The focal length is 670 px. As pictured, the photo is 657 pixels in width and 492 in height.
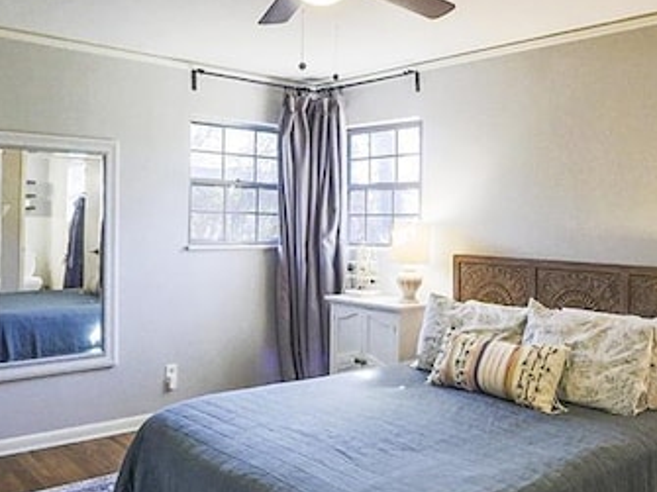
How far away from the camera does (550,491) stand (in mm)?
2112

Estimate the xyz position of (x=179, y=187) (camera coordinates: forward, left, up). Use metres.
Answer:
(4.72, 1.03, 0.41)

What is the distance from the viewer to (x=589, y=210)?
3701mm

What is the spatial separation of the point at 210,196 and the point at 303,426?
106 inches

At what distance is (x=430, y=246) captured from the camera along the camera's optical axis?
456 centimetres

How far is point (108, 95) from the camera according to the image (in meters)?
4.36

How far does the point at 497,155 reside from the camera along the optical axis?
4179 mm

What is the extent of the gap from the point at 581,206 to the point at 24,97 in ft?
10.8

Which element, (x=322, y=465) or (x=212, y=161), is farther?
(x=212, y=161)

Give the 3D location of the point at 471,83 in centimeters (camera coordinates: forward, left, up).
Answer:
(432, -92, 104)

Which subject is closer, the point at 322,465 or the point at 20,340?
the point at 322,465

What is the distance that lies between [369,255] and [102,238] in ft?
6.33

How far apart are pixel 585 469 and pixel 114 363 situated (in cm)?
317

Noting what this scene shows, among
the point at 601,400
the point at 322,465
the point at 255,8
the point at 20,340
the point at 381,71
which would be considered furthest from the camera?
the point at 381,71

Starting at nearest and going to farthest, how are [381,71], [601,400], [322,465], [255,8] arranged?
[322,465], [601,400], [255,8], [381,71]

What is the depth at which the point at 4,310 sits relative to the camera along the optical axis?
13.2 ft

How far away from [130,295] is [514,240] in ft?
8.27

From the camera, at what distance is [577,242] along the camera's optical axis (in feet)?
12.3

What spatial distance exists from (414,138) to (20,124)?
8.40 ft

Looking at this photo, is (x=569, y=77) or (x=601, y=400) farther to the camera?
(x=569, y=77)

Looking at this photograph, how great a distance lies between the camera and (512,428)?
2637 mm

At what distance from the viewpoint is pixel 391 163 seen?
5.01 meters

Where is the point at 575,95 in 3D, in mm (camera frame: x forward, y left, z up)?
(3765, -1388, 844)
